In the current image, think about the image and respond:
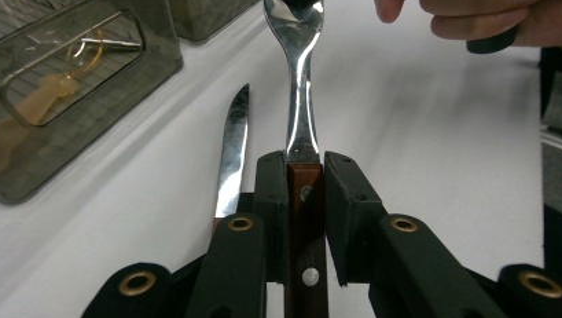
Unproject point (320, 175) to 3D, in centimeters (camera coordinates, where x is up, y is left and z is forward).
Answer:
(-0.5, -1.3, 9.6)

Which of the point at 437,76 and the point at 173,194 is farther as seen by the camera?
the point at 437,76

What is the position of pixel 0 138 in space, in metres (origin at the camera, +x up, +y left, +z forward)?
(0.010, 0.133, 0.139)

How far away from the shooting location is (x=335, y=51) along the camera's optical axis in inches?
10.31

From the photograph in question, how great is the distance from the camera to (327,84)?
9.30 inches

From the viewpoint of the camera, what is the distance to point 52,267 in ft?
0.48

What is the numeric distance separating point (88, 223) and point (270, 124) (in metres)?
0.12

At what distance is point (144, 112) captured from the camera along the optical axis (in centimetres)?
20.9

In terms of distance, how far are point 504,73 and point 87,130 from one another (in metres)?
0.32

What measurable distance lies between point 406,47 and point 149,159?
23.7cm

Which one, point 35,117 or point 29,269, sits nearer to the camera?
point 29,269

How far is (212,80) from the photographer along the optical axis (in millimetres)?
232

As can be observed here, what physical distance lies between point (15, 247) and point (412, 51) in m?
0.31

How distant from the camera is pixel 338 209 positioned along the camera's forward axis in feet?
0.26

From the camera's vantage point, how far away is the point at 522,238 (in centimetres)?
17.0

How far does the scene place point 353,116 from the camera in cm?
21.8

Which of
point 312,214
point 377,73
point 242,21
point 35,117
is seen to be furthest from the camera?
point 242,21
